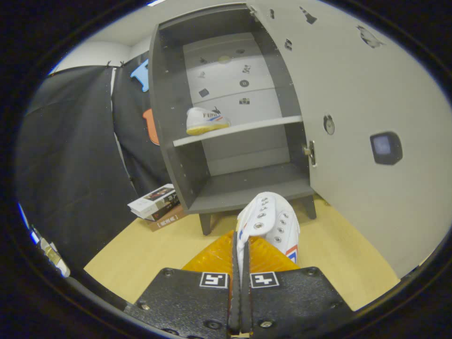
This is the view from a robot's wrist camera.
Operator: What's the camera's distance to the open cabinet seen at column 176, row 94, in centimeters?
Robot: ~42.5 cm
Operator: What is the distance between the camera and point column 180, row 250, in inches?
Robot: ~15.3 in
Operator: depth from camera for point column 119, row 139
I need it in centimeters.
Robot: ~85.3 cm
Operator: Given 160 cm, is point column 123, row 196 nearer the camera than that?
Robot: yes
